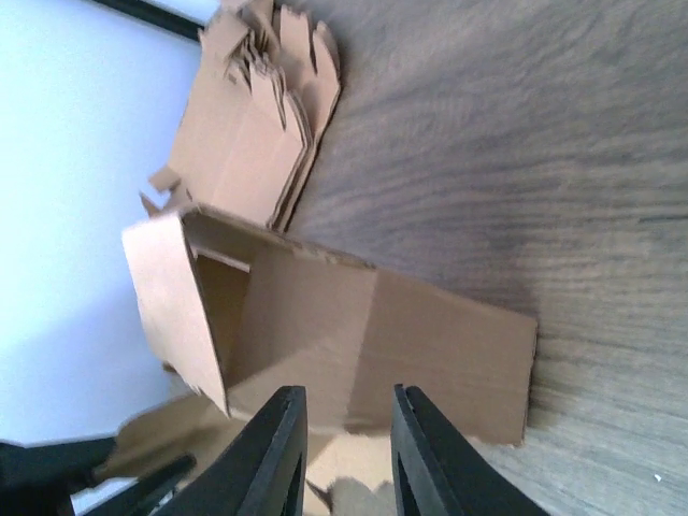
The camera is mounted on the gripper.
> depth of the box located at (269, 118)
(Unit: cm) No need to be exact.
That's 44 centimeters.
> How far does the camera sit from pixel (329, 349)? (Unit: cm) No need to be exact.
About 14 centimeters from the camera.
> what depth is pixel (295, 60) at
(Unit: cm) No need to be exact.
Approximately 42 centimeters.
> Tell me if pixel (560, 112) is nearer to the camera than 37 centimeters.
yes
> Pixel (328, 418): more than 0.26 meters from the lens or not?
no
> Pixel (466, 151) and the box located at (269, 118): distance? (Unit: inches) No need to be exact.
Roughly 10 inches in a straight line.
